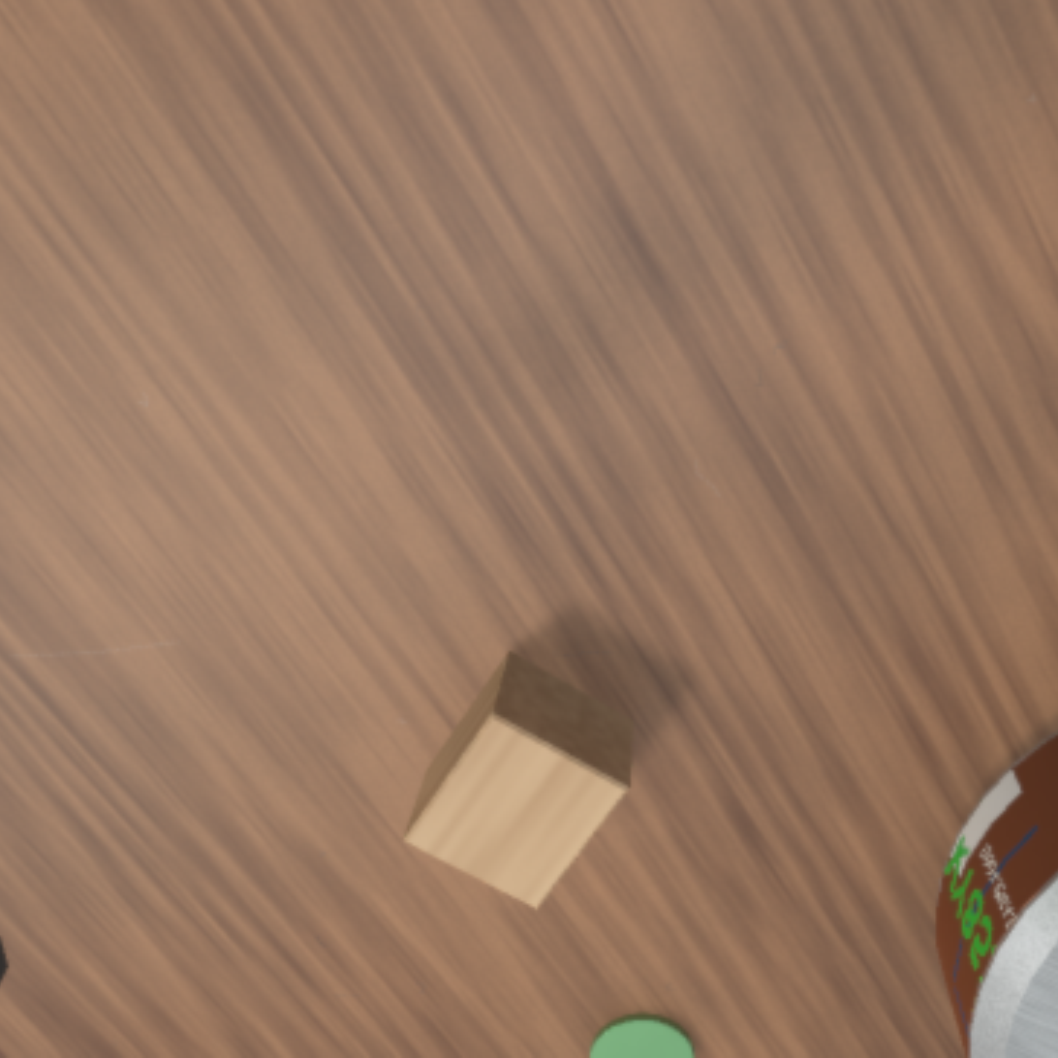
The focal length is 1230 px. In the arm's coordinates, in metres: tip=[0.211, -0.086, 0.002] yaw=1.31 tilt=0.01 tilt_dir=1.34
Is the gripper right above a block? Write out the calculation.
Block: pixel (524, 780)
Spot straight below the gripper: (625, 588)
Gap right in the image: about -0.014 m
Gap up in the image: about -0.021 m
Image right, in the arm's axes = (cos(yaw), sin(yaw)) = (cos(1.31), sin(1.31)) = (0.258, 0.966)
Image up, in the arm's axes = (-sin(yaw), cos(yaw)) = (-0.966, 0.258)
Move = gap right * image right + gap up * image up = -0.014 * (0.258, 0.966) + (-0.021) * (-0.966, 0.258) = (0.017, -0.019) m
New position = tip + move = (0.211, -0.086) + (0.017, -0.019) = (0.228, -0.105) m
Distance to move = sqrt(0.017^2 + (-0.019)^2) = 0.025 m
Lined up (within 0.02 m)? 0.025 >= 0.02, so no
